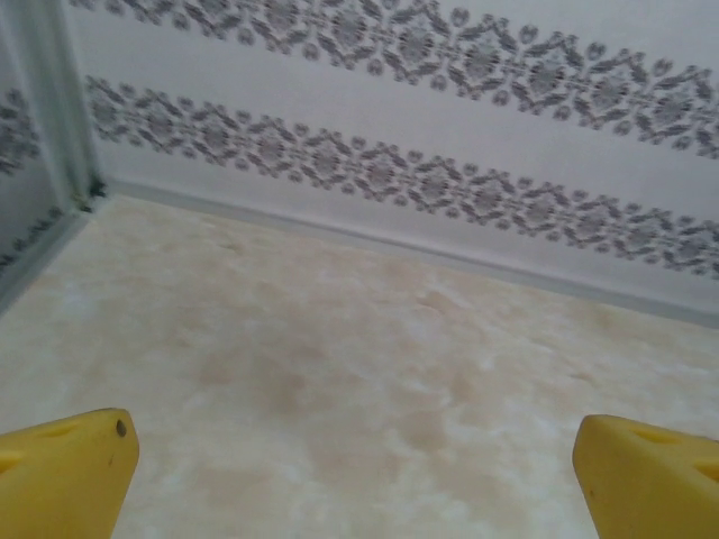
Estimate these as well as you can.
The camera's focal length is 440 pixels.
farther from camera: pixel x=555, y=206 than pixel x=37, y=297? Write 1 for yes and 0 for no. 1
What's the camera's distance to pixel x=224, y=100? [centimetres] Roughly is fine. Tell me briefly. Approximately 44 cm.
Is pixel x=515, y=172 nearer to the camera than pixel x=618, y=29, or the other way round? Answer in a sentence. I'd say pixel x=618, y=29.
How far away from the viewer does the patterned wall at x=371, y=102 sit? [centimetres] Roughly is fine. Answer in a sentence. The camera is 42 cm from the patterned wall at x=371, y=102.
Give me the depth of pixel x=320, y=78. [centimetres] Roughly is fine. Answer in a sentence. It's 41 cm away.
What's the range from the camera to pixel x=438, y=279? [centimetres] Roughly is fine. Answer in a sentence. It's about 48 cm away.
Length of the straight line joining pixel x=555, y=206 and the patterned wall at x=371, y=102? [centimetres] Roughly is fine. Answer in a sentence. That's roughly 23 cm.
